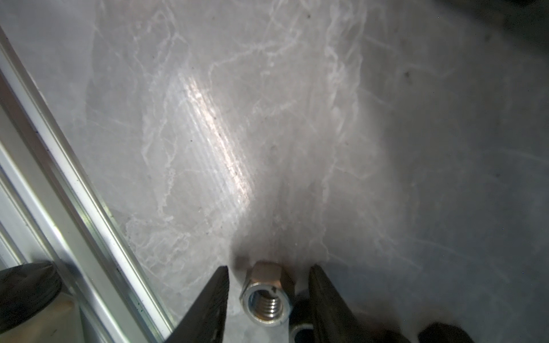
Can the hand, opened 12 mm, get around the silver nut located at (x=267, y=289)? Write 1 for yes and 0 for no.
0

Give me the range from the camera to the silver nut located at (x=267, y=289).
The depth is 89 mm.

